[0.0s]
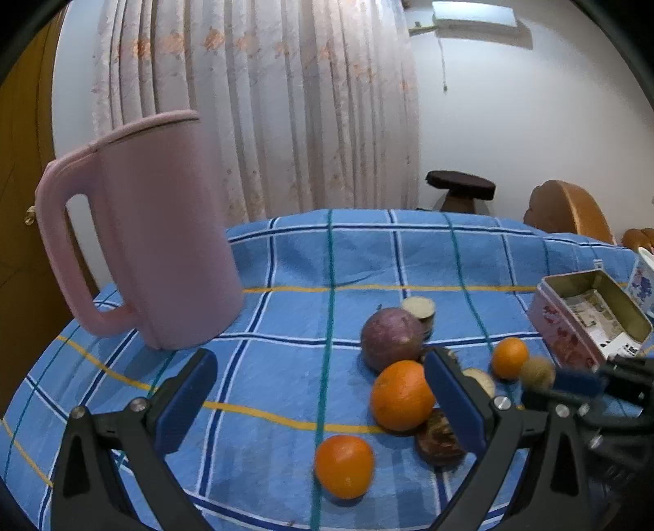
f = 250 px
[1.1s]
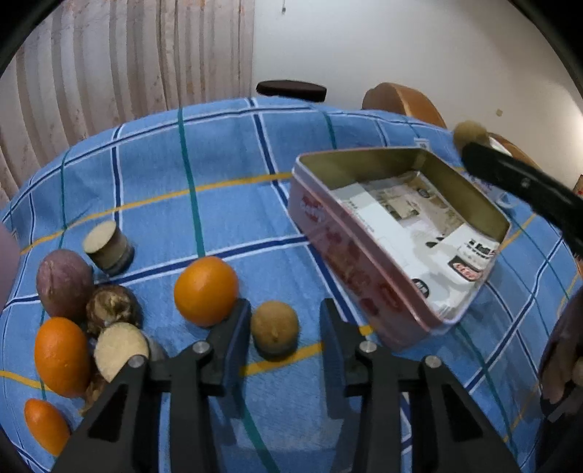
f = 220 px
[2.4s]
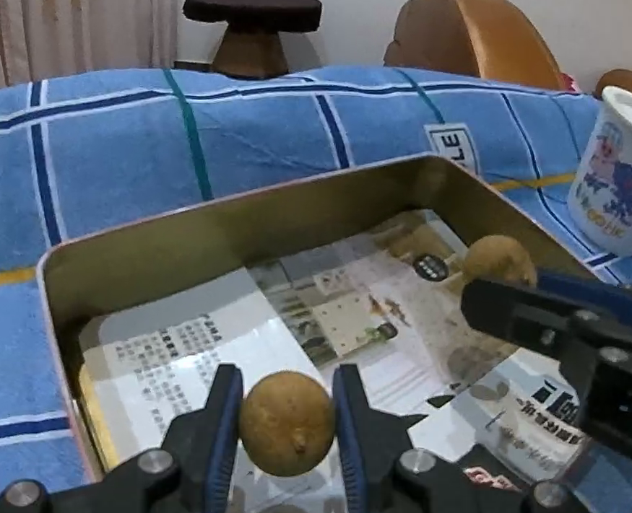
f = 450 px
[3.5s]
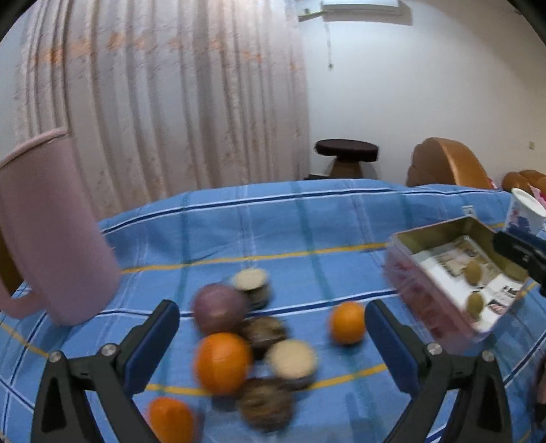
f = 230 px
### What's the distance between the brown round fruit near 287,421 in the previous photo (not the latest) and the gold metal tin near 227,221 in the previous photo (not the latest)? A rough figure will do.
Approximately 97 millimetres

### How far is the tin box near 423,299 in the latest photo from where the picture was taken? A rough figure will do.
Approximately 166 millimetres

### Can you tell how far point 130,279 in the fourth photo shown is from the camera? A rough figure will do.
Approximately 246 millimetres

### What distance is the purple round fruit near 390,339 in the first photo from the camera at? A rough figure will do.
Approximately 165 millimetres

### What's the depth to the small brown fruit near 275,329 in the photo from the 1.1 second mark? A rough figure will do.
Approximately 99 millimetres

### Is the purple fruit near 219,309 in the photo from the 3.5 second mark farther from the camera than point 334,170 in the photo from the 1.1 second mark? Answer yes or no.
No

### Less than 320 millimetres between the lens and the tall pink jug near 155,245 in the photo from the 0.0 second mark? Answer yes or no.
Yes

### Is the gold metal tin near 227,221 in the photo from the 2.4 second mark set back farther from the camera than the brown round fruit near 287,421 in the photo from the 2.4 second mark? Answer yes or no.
Yes

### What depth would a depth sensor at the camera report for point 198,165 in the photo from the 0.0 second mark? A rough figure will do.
Approximately 180 millimetres

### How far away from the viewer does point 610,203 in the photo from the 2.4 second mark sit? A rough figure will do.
Approximately 254 millimetres

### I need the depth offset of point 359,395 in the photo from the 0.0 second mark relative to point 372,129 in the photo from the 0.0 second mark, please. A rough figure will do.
Approximately -1290 millimetres

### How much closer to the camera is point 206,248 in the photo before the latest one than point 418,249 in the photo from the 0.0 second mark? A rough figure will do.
104 millimetres

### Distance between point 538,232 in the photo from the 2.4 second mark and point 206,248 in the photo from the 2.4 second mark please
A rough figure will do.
Approximately 150 millimetres

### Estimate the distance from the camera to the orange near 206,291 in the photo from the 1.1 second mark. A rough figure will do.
Approximately 102 millimetres

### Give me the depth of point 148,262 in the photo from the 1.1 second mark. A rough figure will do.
Approximately 141 millimetres

